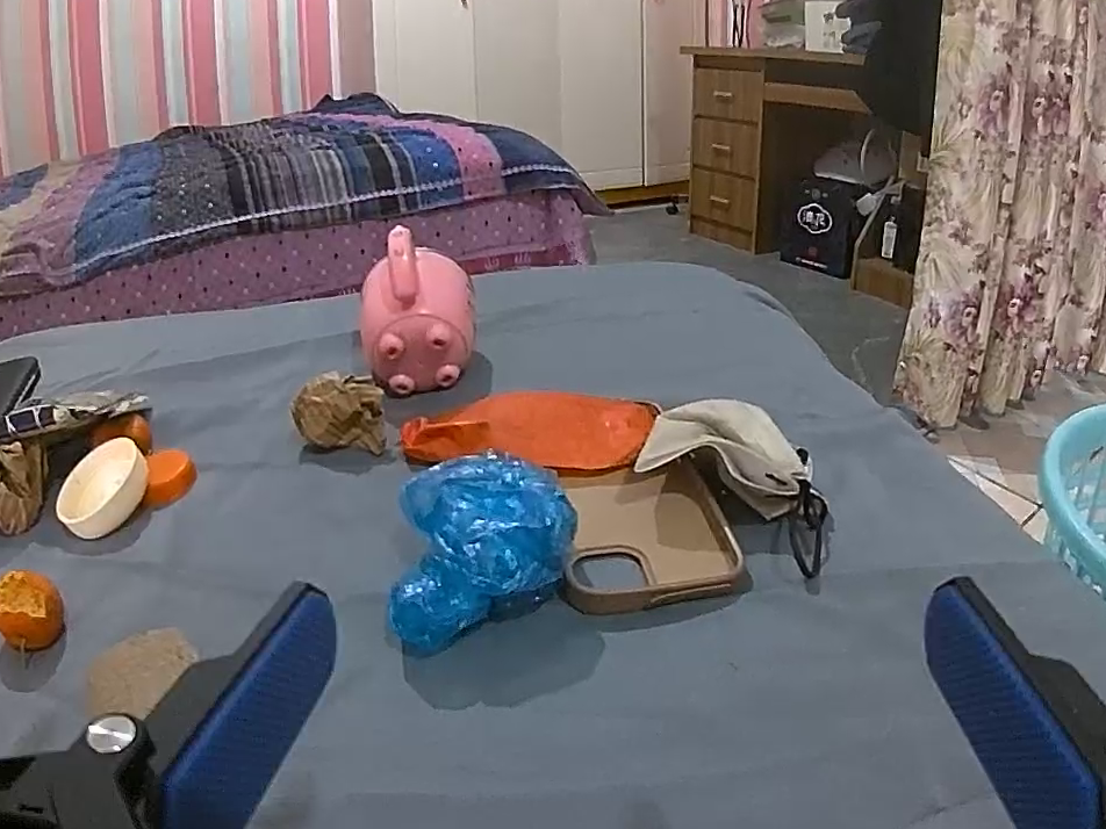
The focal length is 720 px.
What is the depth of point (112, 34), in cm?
218.6
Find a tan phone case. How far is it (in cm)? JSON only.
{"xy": [652, 550], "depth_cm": 30.6}
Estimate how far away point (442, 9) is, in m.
2.451
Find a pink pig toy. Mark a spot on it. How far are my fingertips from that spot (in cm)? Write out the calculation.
Where the fingertips would meet: pixel (631, 572), depth ≈ 12.9 cm
Pink pig toy: pixel (413, 311), depth ≈ 41.4 cm
Forward = object depth - fingertip depth = 41.4 - 12.9 = 28.5 cm
Right of the fingertips ≈ -12.8 cm
Down from the fingertips ≈ -7.5 cm
Straight-line distance = √(forward² + right² + down²) = √(28.5² + (-12.8)² + (-7.5)²) = 32.1 cm
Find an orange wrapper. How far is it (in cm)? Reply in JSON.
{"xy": [532, 427], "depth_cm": 36.5}
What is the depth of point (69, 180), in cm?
148.1
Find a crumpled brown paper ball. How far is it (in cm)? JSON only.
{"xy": [340, 412], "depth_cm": 36.6}
